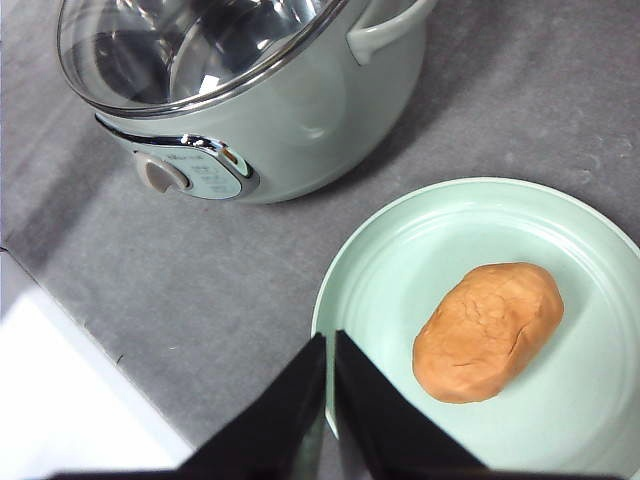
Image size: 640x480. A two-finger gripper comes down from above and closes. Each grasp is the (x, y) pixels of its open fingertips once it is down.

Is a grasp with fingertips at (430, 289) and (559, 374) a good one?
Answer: Yes

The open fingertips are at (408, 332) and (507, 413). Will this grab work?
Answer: Yes

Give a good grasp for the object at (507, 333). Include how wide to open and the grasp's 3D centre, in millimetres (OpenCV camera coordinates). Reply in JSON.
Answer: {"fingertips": [[434, 293], [545, 381]], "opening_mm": 74, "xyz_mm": [89, 54, 257]}

